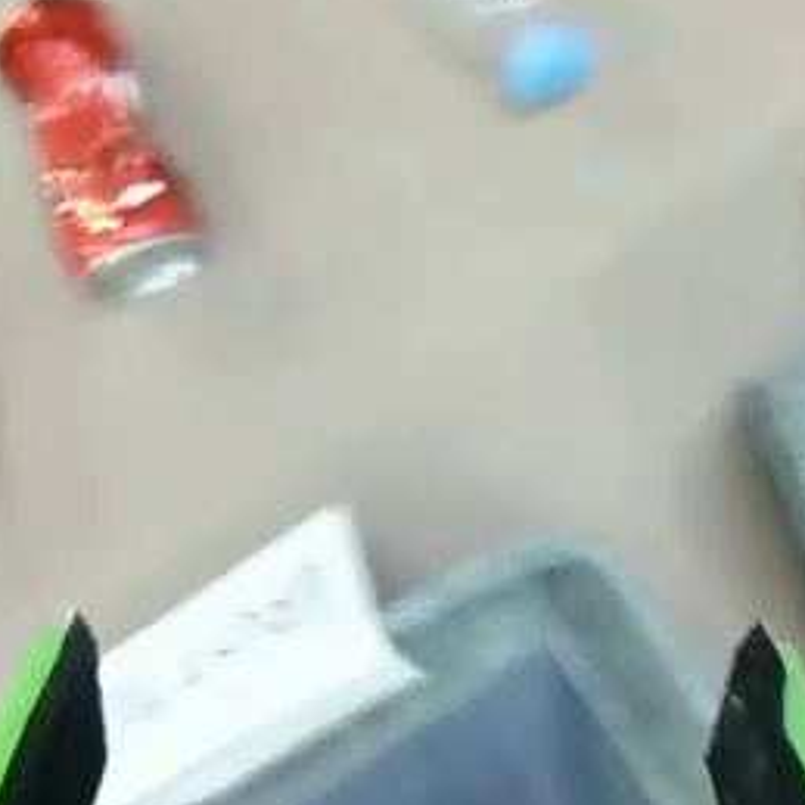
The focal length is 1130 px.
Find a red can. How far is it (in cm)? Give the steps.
Location: (122, 212)
Edges: (40, 163), (146, 127)
Apparent size = sqrt((146 - 40)^2 + (163 - 127)^2) = 112 px
True size: about 4.4 cm
Depth = focal length * true size / apparent size = 1130 * 4.4 / 112 = 44.4 cm
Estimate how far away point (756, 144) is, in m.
0.421
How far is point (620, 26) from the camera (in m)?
0.437
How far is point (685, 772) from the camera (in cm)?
37.6
